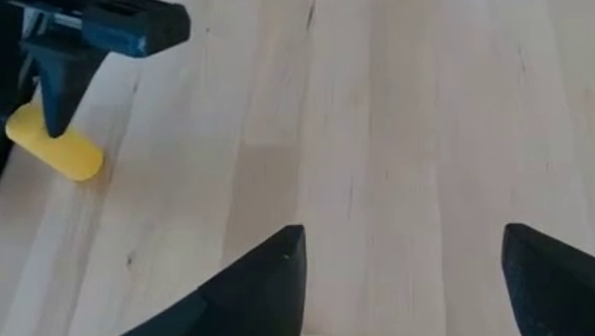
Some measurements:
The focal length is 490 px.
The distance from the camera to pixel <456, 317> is 27.3 centimeters.
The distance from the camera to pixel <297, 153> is 35.0 centimeters.
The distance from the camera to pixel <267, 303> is 7.5 centimeters.
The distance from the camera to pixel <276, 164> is 35.0 centimeters.
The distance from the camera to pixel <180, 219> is 34.9 centimeters.
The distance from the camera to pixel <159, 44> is 26.7 centimeters.
